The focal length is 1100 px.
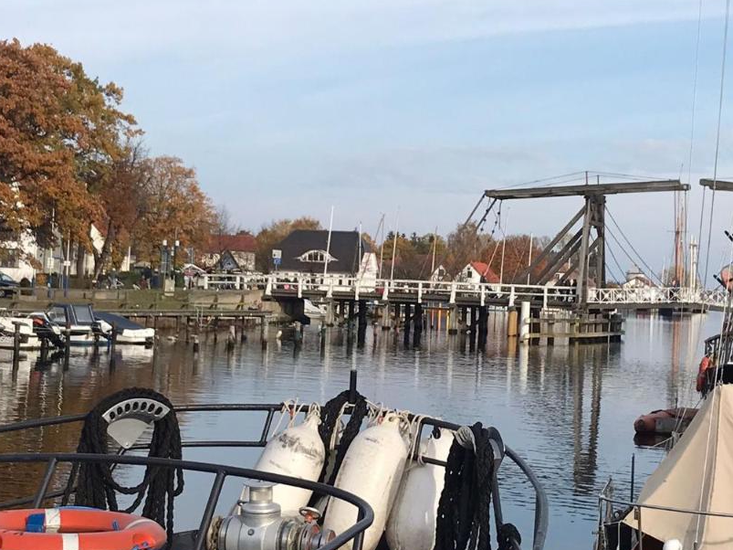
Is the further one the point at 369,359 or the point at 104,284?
the point at 104,284

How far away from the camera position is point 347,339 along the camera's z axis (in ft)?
247

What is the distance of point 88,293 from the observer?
220 ft

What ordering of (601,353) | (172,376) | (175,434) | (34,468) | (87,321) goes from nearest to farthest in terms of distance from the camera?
(175,434) → (34,468) → (172,376) → (87,321) → (601,353)

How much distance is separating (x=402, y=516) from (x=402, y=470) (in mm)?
333

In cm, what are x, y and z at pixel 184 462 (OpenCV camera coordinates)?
(-96, 99, 590)

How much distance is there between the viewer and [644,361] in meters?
69.1

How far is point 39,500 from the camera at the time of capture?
20.9ft

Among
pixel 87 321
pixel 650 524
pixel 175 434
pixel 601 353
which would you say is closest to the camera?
pixel 175 434

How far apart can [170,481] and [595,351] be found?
70016 mm

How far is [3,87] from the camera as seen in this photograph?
56906 mm

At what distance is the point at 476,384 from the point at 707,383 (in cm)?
1740

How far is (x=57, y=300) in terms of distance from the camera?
63447 millimetres

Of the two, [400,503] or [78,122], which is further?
[78,122]

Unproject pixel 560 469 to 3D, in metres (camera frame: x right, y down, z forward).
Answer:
(4.84, 4.83, 27.11)

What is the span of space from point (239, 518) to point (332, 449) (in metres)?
1.64

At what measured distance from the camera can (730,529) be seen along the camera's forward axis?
1247 centimetres

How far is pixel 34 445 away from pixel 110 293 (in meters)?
44.6

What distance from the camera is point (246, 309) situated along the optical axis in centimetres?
7748

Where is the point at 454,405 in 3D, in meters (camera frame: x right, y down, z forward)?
(3.23, 4.79, 40.24)

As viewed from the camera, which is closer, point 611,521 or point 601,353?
point 611,521

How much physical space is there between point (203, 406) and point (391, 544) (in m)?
1.81

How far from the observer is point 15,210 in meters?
56.0
